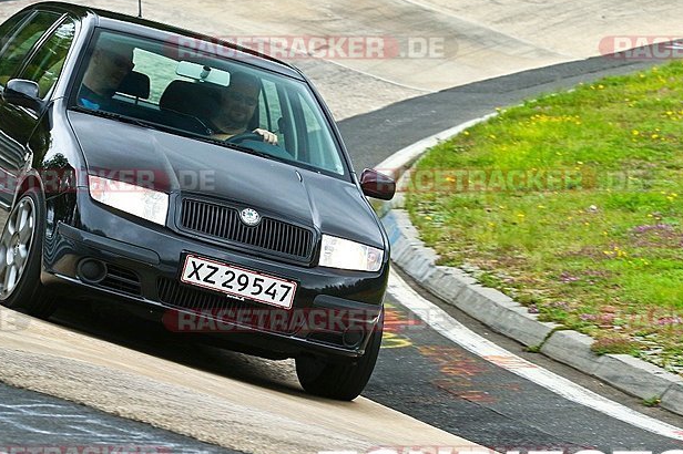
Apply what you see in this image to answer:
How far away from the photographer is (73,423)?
35.2 ft

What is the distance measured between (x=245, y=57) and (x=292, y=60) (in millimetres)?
20917

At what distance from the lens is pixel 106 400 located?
1150cm

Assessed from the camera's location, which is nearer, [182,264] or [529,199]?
[182,264]

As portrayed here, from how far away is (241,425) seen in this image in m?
11.6

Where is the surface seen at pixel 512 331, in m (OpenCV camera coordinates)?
(1.11, 0.68, 19.25)

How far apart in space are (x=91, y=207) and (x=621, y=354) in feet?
14.8

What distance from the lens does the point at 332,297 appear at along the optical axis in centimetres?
1447

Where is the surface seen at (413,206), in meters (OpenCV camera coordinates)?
(0.63, -0.18, 25.95)

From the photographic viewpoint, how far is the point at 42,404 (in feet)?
36.3

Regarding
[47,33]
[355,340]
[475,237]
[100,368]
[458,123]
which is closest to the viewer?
[100,368]

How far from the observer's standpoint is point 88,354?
13132 mm

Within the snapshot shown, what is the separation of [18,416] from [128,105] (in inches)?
221

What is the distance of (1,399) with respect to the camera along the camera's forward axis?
1101 centimetres

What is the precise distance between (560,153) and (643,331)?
1155 centimetres

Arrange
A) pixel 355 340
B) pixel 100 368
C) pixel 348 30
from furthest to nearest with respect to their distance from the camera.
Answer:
1. pixel 348 30
2. pixel 355 340
3. pixel 100 368

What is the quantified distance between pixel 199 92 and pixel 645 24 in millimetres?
31702

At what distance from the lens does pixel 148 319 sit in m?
14.2

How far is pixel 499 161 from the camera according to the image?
29.1 metres

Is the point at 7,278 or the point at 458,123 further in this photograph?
the point at 458,123

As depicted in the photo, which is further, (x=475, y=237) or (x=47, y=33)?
(x=475, y=237)

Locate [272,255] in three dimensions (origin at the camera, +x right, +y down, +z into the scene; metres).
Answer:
(-0.34, 0.14, 14.31)

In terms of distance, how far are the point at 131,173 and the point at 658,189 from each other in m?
12.6
